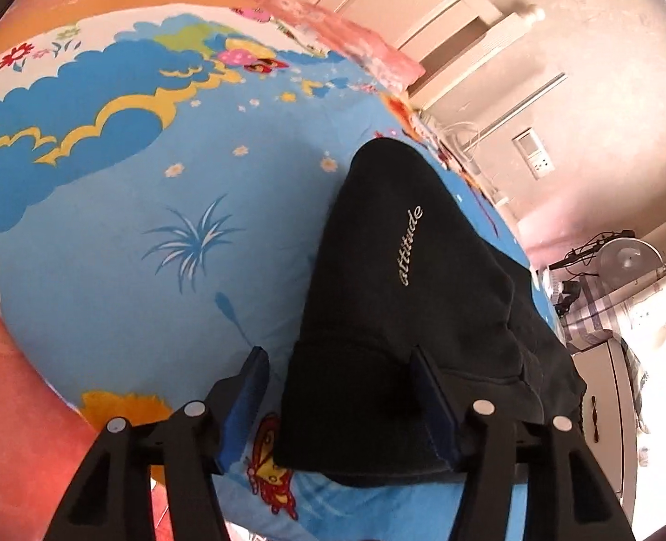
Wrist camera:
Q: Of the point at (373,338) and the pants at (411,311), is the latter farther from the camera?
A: Yes.
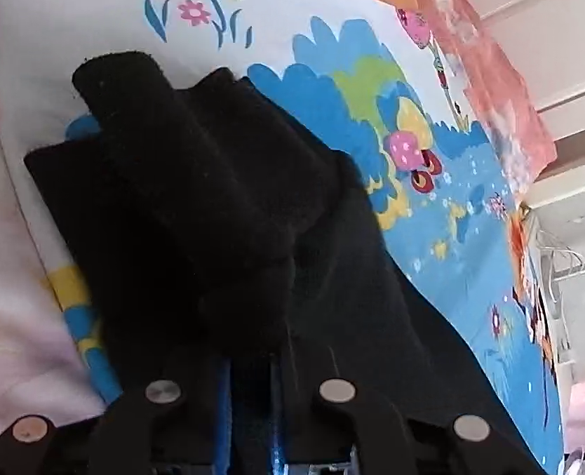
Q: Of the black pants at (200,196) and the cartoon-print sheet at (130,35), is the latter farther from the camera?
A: Yes.
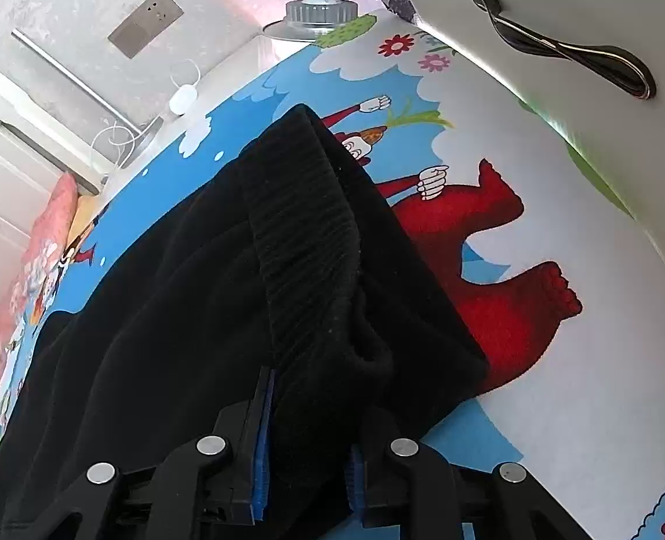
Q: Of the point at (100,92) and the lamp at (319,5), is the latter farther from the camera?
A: No.
